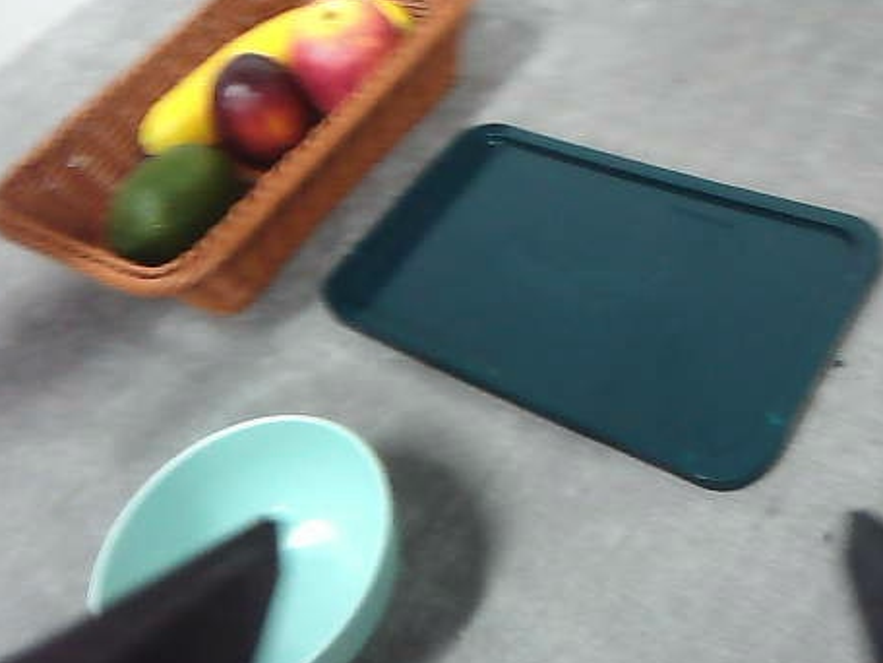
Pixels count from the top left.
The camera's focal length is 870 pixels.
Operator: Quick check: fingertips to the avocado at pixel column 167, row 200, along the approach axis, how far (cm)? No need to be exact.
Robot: 37
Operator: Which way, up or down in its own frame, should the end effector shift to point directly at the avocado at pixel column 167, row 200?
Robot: down
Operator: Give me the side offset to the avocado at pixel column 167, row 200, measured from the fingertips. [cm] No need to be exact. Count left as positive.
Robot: +22
